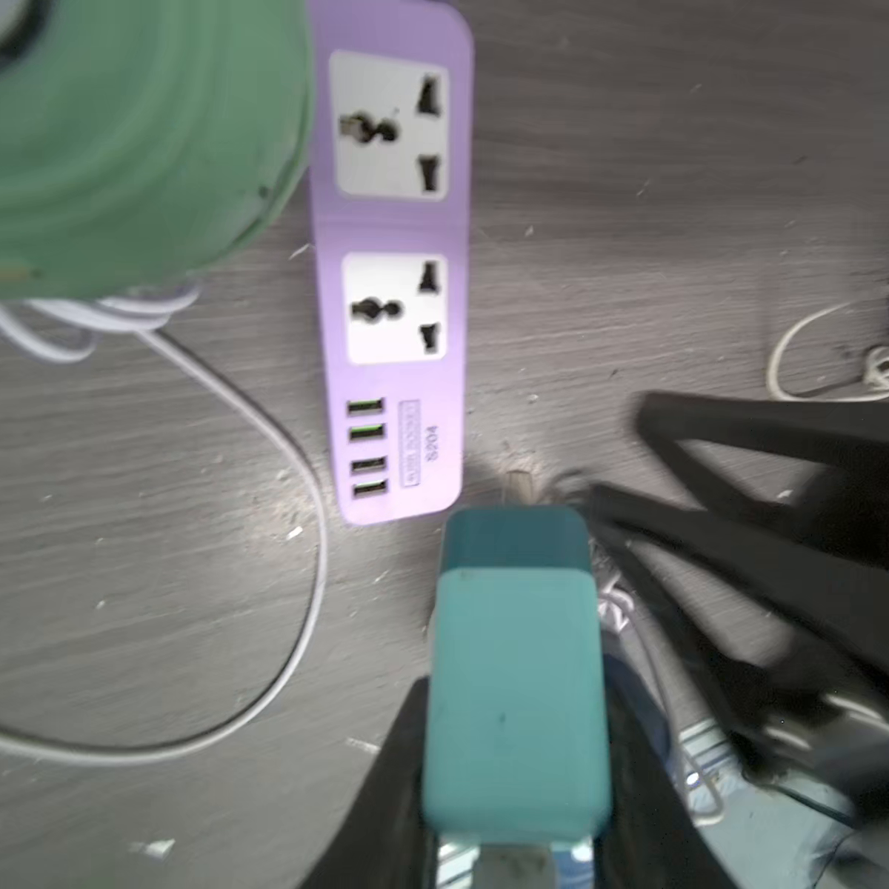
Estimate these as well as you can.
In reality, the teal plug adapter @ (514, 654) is 24mm wide.
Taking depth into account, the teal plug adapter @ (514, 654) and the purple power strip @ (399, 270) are 123mm apart.
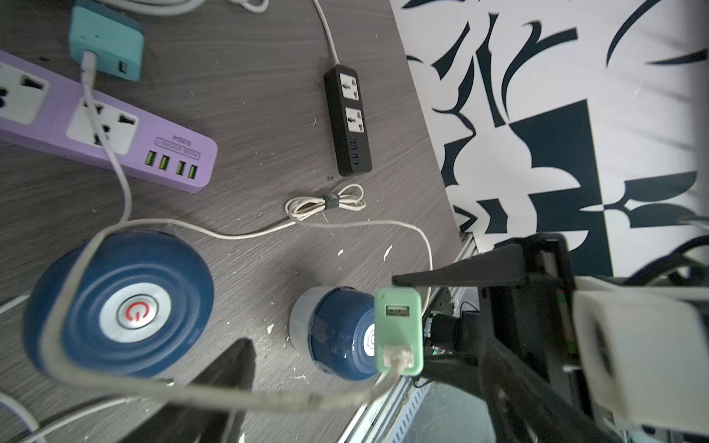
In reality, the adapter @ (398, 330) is 24mm wide.
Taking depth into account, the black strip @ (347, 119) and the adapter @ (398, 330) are 325mm apart.
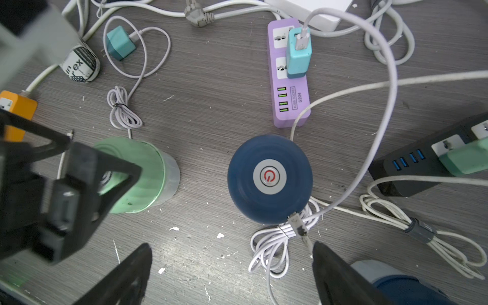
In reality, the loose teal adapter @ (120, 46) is 47mm wide.
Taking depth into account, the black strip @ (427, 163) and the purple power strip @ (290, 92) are 186mm apart.
